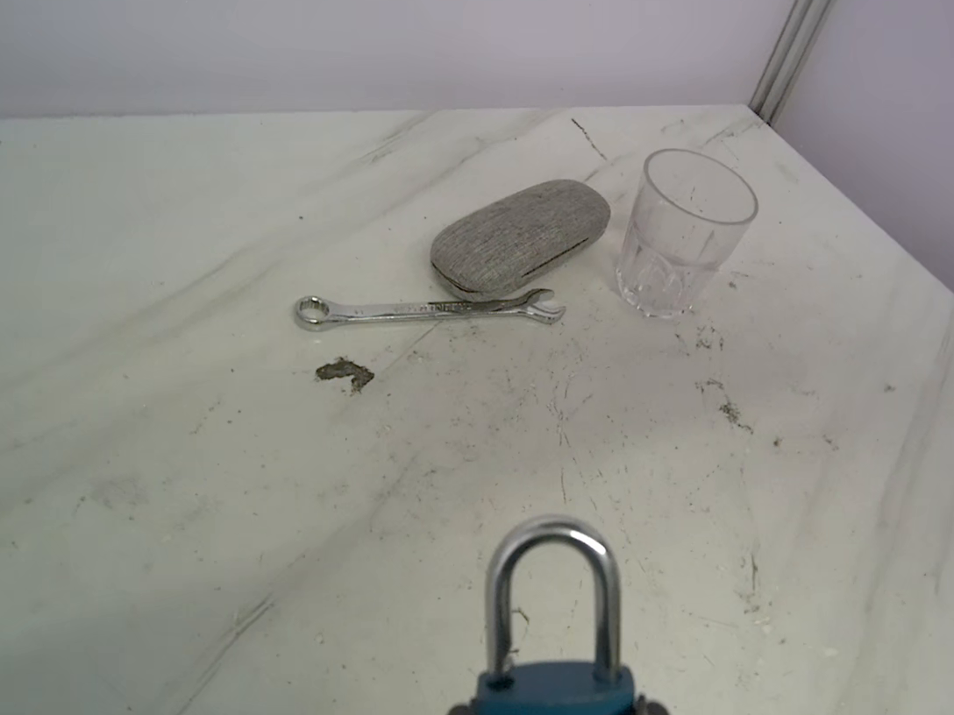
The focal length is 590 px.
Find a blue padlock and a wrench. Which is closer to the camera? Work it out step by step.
Blue padlock: pixel (554, 711), depth ~ 8.8 cm
Wrench: pixel (321, 314), depth ~ 37.0 cm
Depths: 8.8 < 37.0
Closer: blue padlock
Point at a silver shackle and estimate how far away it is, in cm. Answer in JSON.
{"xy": [549, 533], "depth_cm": 10.0}
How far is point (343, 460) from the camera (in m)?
0.316
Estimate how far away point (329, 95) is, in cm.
52.0
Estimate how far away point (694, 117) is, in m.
0.686
